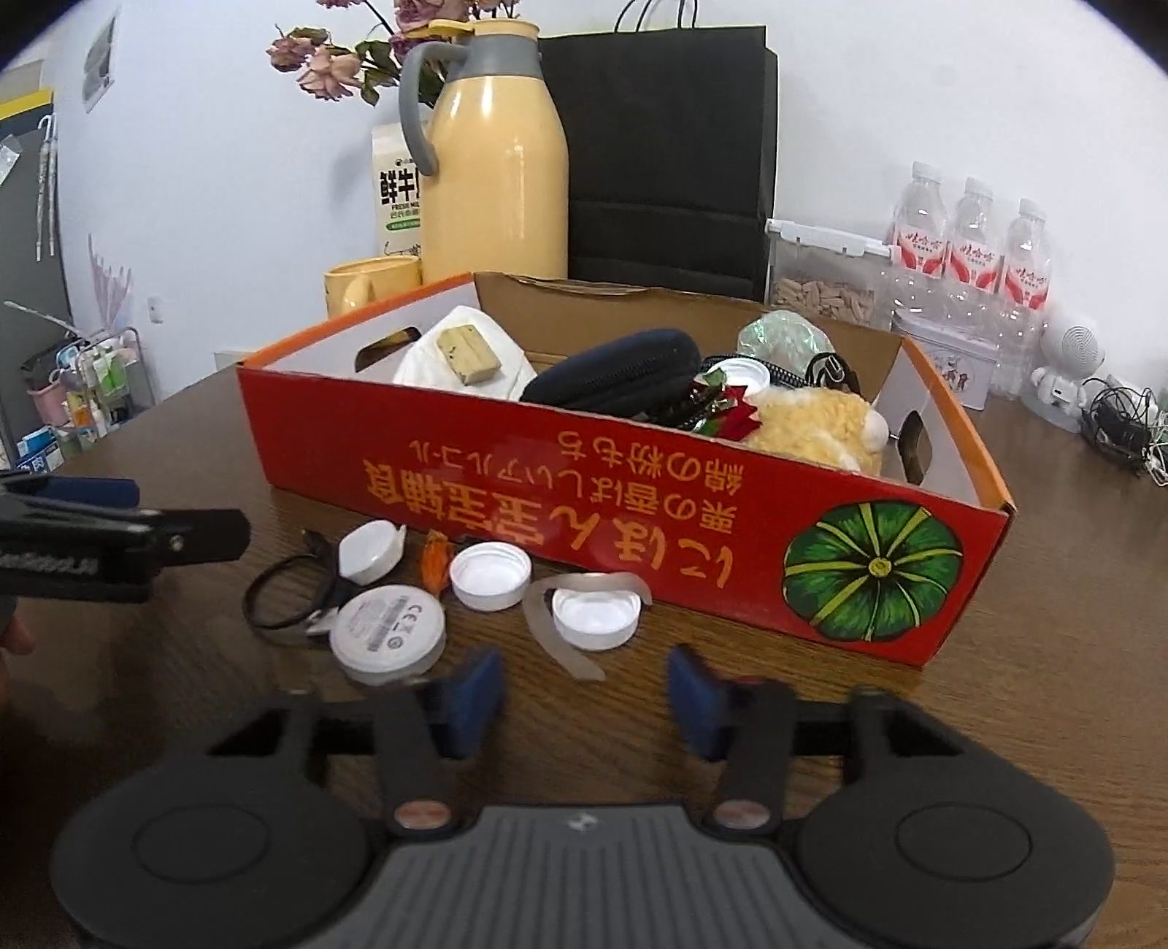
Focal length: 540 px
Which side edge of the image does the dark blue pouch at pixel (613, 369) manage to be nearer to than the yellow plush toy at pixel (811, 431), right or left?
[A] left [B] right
A
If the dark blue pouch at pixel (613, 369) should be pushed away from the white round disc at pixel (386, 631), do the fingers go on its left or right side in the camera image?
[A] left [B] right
A
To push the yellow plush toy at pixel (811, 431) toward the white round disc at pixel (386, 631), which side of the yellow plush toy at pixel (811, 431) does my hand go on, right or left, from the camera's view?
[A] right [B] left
A
